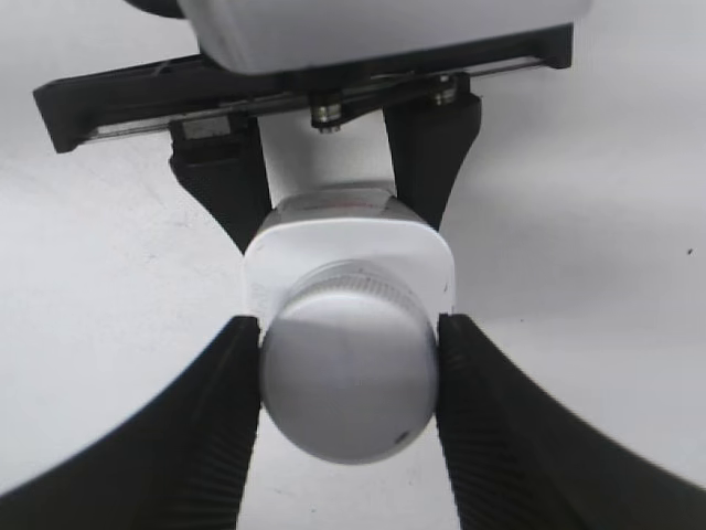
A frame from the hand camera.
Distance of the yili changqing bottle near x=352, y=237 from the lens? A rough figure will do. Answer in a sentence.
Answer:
In this image, the depth of the yili changqing bottle near x=352, y=237 is roughly 5 inches.
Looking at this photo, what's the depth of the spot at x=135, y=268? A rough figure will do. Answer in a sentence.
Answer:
From where the picture was taken, the spot at x=135, y=268 is about 9 inches away.
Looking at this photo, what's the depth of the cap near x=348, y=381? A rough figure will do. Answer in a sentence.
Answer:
The cap near x=348, y=381 lies at roughly 4 inches from the camera.
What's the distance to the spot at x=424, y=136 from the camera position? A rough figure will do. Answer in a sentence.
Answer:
Judging by eye, the spot at x=424, y=136 is 6 inches from the camera.
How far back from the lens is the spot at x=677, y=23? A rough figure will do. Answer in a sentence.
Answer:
The depth at the spot at x=677, y=23 is 9 inches.
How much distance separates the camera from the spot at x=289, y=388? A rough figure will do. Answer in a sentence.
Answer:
The photo places the spot at x=289, y=388 at a depth of 4 inches.
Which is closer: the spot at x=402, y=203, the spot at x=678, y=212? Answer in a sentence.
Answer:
For the spot at x=402, y=203 versus the spot at x=678, y=212, closer to the camera is the spot at x=402, y=203.
